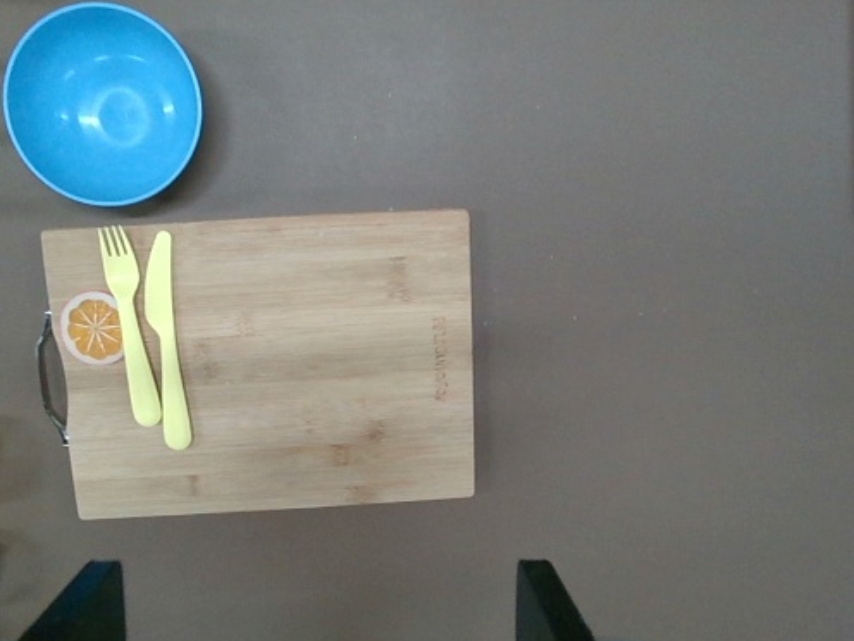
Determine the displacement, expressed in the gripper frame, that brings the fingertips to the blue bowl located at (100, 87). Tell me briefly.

184 millimeters left, 206 millimeters up and 343 millimeters forward.

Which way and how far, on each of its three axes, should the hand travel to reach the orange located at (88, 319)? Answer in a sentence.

It's 203 millimeters left, 34 millimeters up and 355 millimeters forward.

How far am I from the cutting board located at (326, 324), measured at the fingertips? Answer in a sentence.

Distance is 369 millimeters.

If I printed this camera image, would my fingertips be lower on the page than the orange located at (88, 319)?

Yes.

